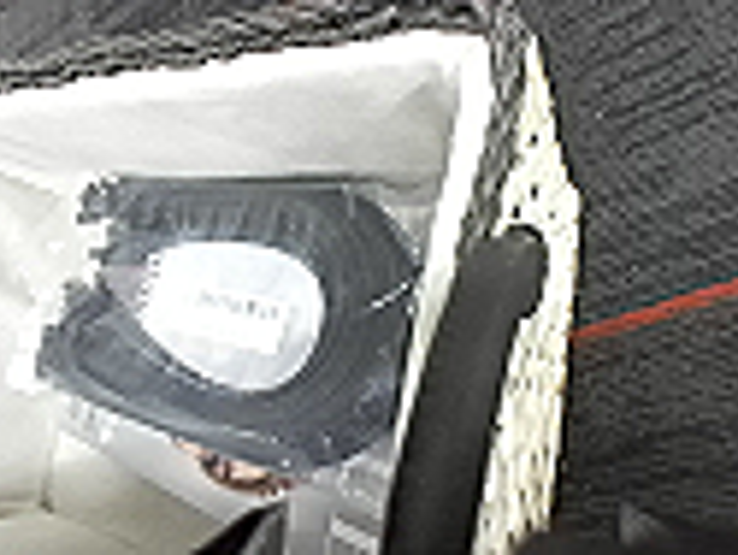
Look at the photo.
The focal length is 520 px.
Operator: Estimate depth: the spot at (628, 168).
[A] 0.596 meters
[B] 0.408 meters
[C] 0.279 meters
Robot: [C]
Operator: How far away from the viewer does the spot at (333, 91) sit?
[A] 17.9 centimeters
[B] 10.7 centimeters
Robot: [A]
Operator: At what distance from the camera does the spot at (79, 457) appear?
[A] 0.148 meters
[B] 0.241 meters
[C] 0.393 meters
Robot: [C]
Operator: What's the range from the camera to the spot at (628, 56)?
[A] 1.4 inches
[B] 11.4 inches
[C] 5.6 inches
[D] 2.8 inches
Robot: [B]
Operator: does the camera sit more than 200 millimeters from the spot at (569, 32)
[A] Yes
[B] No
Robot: [A]
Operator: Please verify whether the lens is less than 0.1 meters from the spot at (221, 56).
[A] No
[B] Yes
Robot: [A]
